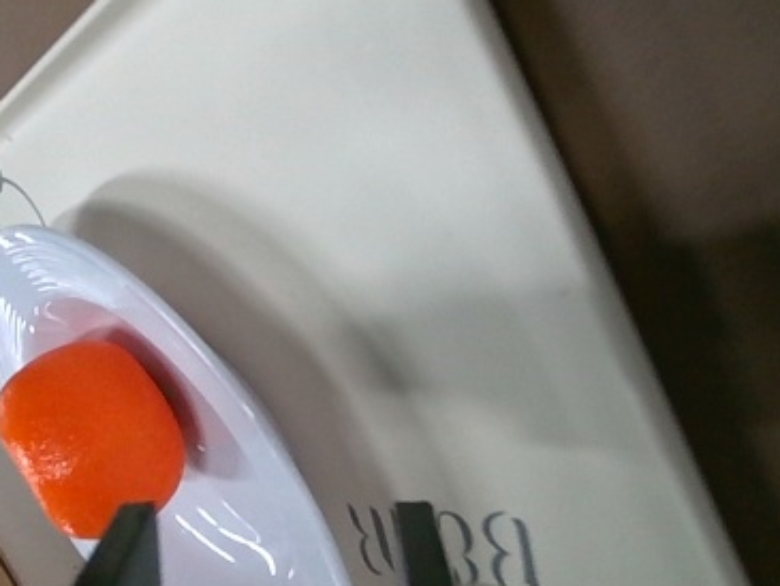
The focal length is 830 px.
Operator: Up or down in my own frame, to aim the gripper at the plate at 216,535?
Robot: It's down in the gripper's frame.
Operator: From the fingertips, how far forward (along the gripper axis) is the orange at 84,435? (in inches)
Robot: Approximately 4.2 in.
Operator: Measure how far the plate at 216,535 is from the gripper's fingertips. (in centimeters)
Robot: It's 16.3 cm.
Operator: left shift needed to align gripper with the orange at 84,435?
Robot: yes
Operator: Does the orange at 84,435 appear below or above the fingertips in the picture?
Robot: In the picture, the orange at 84,435 is above the fingertips.
